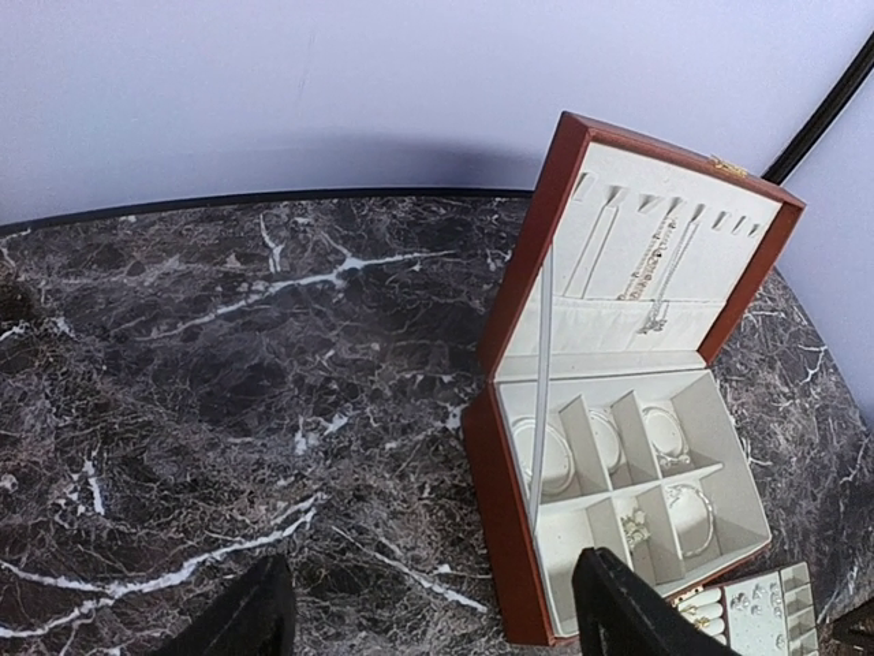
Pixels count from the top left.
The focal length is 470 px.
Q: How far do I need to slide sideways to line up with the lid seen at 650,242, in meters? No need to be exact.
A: Right by 0.14 meters
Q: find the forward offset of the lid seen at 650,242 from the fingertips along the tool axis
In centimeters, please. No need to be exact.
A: 22 centimeters
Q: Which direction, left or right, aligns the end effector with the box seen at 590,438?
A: Right
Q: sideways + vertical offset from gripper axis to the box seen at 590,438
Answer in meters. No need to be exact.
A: Right by 0.12 meters and down by 0.12 meters
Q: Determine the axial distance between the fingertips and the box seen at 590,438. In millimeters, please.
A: 212 millimeters
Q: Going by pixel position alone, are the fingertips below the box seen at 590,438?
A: Yes
